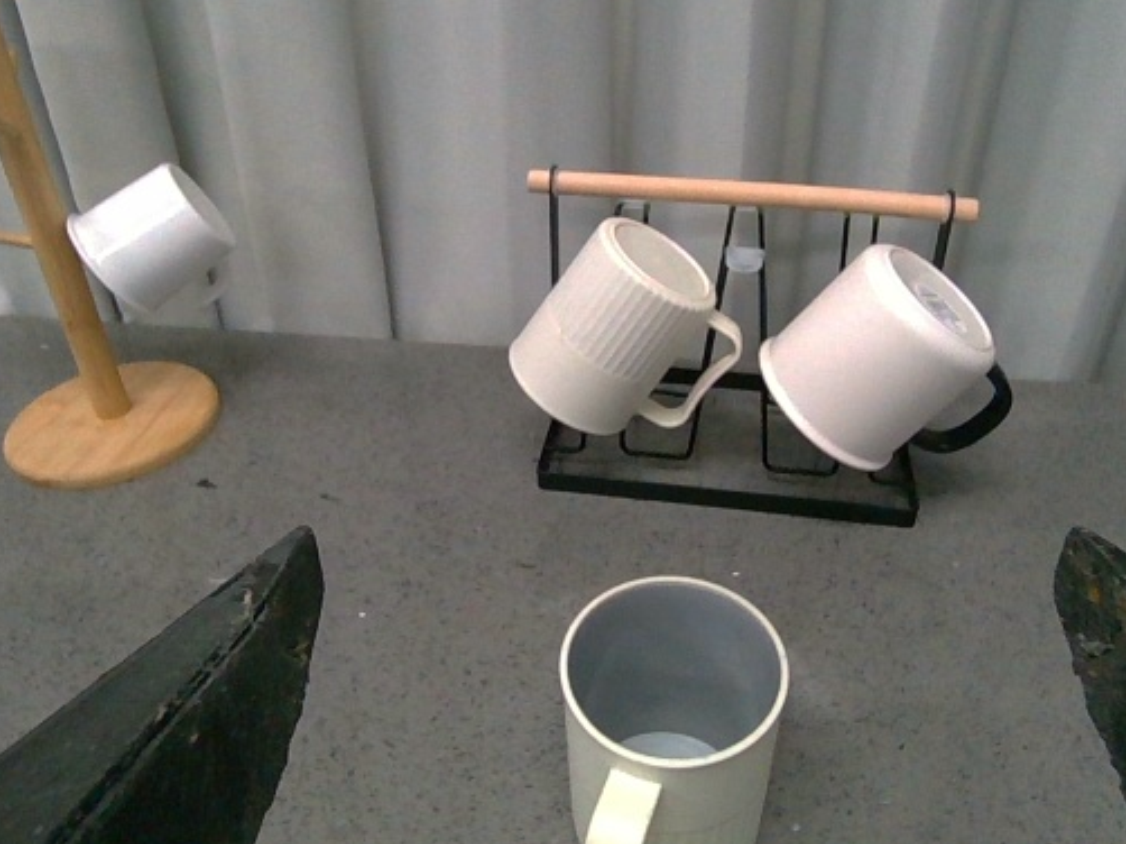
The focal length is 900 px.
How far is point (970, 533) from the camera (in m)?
0.511
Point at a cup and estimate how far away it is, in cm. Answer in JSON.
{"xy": [674, 721], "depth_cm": 39.7}
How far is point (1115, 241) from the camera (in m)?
0.602
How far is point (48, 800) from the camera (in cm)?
6.1
